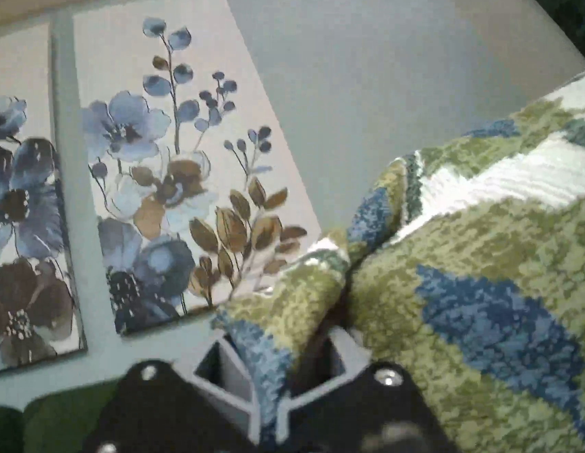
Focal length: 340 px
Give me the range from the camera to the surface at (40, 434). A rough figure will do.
The camera is 17 inches from the surface at (40, 434).
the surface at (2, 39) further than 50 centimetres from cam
Yes.
